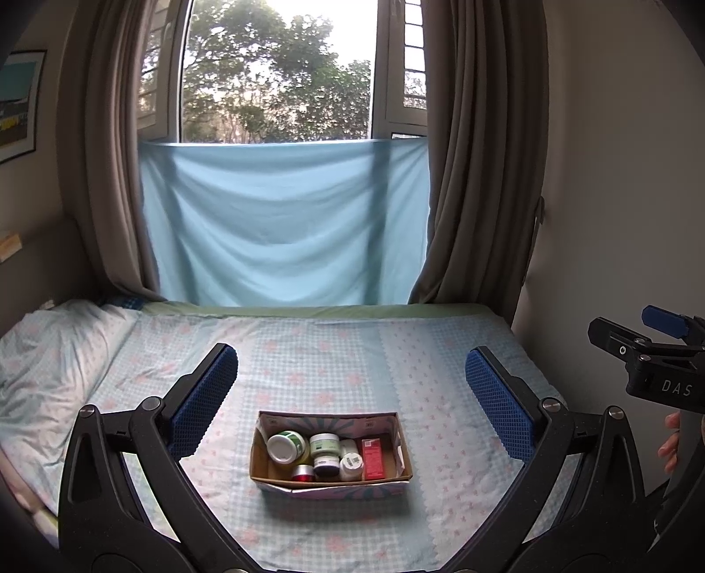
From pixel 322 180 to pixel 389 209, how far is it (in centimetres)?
29.7

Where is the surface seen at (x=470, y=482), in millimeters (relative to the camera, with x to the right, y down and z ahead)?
(264, 465, 421)

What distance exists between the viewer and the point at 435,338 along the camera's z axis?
2.913ft

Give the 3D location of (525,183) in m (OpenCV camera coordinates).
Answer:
(0.665, -0.345, 0.842)

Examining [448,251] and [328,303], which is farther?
[328,303]

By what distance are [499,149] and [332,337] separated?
0.880 meters

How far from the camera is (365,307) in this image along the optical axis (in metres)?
1.026

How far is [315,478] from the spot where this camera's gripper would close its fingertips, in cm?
49.8

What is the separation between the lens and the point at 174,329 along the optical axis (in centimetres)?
81.1

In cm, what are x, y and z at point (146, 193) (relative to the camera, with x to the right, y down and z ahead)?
(-95.6, -36.8, 94.5)

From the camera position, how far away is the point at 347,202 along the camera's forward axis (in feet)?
3.453

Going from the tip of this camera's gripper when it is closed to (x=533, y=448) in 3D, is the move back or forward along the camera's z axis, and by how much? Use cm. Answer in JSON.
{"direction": "back", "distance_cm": 7.5}

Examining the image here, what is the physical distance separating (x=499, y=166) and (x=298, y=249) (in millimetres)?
846

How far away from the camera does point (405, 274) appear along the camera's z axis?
1.196 m

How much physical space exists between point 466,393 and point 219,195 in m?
1.128

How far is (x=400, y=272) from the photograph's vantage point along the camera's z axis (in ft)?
3.911

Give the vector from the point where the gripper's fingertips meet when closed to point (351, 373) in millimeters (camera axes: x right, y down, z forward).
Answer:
(0, 251, 606)

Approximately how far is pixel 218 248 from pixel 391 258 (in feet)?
2.448

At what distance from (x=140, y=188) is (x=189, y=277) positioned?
1.589 ft

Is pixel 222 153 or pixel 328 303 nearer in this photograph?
pixel 222 153

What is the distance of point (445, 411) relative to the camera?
614mm

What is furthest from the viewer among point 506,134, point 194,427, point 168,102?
point 168,102

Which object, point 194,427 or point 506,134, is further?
point 506,134

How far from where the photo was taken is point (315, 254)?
111.5 centimetres

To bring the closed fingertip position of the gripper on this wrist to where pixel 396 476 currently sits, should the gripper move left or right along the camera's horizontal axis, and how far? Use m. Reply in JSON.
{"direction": "right", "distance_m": 0.096}

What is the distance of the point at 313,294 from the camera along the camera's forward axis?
46.18 inches

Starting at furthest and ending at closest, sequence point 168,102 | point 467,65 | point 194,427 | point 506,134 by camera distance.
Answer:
point 168,102, point 506,134, point 467,65, point 194,427
